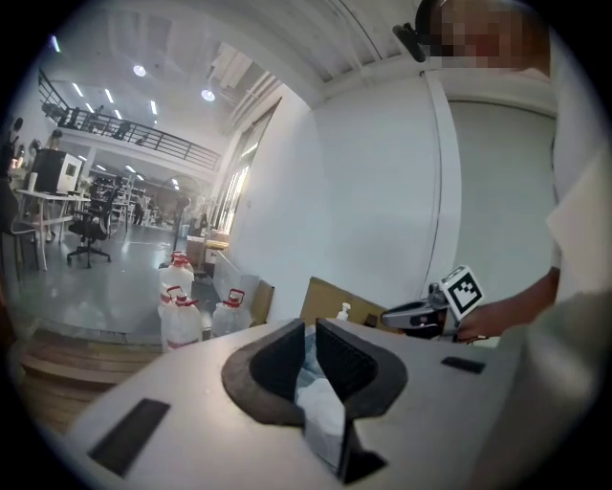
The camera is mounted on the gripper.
In this photo, does pixel column 240, row 263 lie less than 380 cm from the point the shot was taken from? Return JSON.
=> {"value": true}
Estimate how far from the lens pixel column 426, row 290 is. Answer in cm. Return JSON.
=> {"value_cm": 49.7}
How much is the distance from pixel column 366, row 131 to pixel column 406, row 317? Answer in cm. Return JSON.
=> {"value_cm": 112.3}
How much is the distance from pixel column 426, row 290 to pixel column 426, row 328? Answer in cm. Return JSON.
=> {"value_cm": 40.6}
